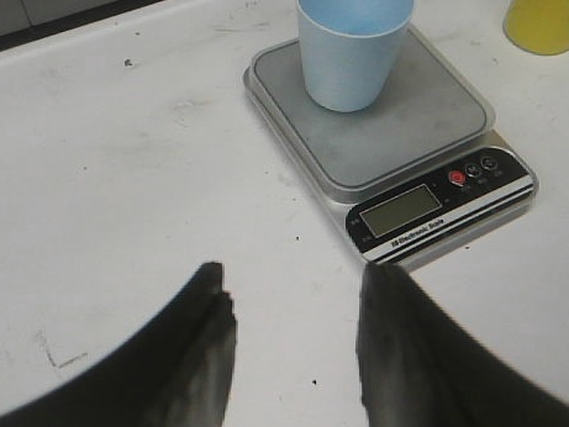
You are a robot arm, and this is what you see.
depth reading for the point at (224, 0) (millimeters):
548
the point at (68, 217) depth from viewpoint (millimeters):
424
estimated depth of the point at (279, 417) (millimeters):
356
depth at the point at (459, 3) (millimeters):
557
